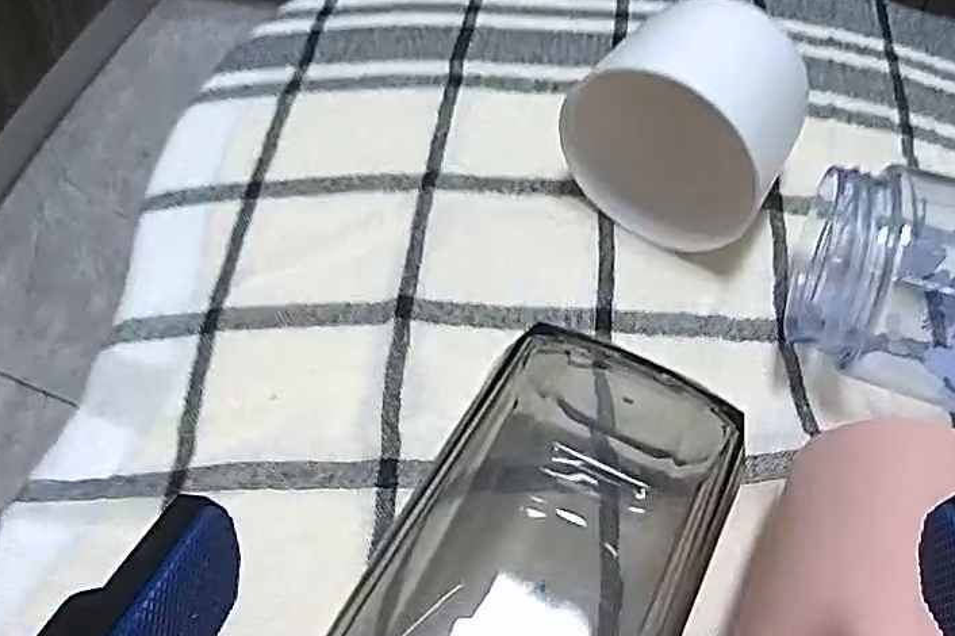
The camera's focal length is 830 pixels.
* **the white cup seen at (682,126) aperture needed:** 6.1 centimetres
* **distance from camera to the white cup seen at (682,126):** 23.3 centimetres
